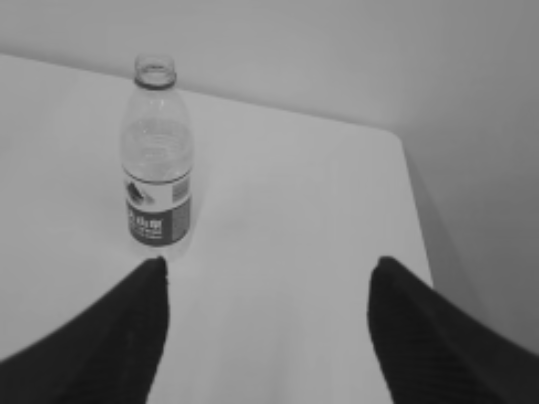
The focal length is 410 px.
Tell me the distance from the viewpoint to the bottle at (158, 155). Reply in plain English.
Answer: The bottle at (158, 155) has a depth from the camera of 34.6 centimetres.
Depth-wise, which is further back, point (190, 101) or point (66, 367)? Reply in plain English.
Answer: As for point (190, 101) and point (66, 367), the farther away is point (190, 101).
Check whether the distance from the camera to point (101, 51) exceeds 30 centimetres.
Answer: yes
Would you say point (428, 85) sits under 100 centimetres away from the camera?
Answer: yes
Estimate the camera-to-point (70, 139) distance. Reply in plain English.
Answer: Looking through the camera, point (70, 139) is about 56.4 centimetres away.
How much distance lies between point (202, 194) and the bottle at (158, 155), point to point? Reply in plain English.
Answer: The distance from point (202, 194) to the bottle at (158, 155) is 18.8 centimetres.
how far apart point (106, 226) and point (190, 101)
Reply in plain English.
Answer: The 3D distance between point (106, 226) and point (190, 101) comes to 27.8 centimetres.
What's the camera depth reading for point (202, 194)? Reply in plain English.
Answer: The distance between the lens and point (202, 194) is 53.0 centimetres.
